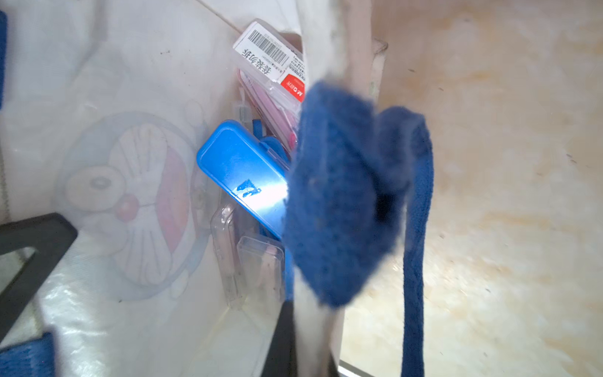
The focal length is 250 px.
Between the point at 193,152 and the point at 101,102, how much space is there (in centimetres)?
7.8

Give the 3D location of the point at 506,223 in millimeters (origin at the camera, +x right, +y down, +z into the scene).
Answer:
(196, 31, 250)

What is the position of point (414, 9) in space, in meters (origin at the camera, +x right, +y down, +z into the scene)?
(0.114, -0.171, 0.253)

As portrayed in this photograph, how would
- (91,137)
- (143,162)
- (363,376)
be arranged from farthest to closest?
(363,376)
(143,162)
(91,137)

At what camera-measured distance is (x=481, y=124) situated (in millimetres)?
245

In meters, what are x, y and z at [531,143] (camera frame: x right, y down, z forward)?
(0.206, -0.038, 0.232)

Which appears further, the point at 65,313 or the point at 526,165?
the point at 526,165

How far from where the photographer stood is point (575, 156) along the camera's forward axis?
8.69 inches

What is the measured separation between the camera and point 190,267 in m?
0.234

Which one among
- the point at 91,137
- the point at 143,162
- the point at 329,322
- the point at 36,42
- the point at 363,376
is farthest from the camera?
the point at 363,376

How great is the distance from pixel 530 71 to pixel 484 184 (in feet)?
0.323

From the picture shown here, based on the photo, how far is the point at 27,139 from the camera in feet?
0.351

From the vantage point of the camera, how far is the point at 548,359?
0.253 meters

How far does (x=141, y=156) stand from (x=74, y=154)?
41 mm

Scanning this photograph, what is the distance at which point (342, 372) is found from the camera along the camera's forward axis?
36.9 cm

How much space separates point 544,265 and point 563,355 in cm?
8.0

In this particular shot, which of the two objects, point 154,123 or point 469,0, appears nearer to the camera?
point 154,123

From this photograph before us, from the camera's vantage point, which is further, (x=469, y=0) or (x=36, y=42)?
(x=469, y=0)

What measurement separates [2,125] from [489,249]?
362 mm

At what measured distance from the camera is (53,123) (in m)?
0.115

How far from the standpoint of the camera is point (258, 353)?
0.265 metres

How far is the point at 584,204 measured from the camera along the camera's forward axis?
22.3 cm

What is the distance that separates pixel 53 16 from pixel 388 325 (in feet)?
1.270
